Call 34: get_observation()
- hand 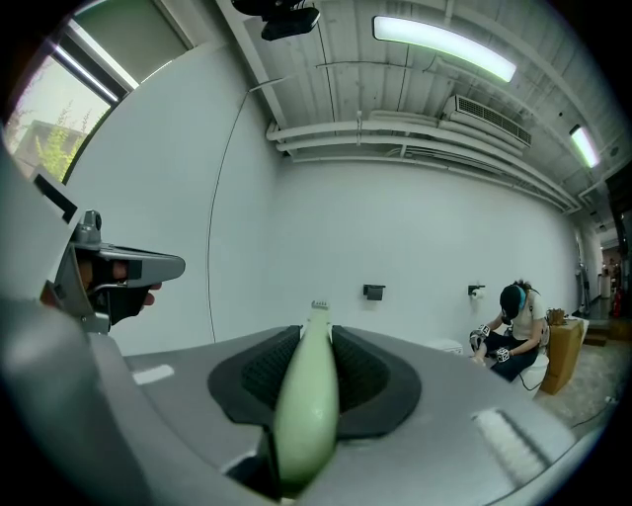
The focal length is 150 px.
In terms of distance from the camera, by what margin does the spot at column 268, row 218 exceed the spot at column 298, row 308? Approx. 22 cm
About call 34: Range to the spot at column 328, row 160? Approx. 169 cm
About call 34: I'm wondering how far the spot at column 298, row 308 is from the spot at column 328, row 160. Approx. 176 cm
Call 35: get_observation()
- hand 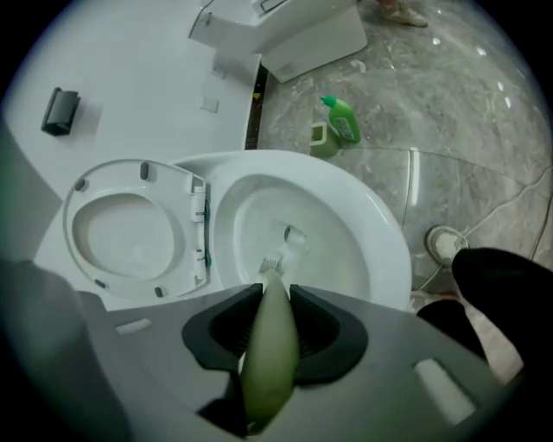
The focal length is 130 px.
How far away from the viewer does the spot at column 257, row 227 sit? Approx. 34 cm
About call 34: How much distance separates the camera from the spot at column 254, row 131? Approx. 113 cm
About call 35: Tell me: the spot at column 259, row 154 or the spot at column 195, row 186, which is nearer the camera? The spot at column 259, row 154
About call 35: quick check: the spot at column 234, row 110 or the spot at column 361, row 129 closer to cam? The spot at column 361, row 129
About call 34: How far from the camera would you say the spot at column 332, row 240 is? Approx. 146 cm
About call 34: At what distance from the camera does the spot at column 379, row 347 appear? Approx. 7 cm
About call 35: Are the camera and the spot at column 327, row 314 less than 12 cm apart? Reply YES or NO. YES
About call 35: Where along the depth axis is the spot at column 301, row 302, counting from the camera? Approx. 9 cm
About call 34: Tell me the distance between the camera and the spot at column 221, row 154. Approx. 84 cm
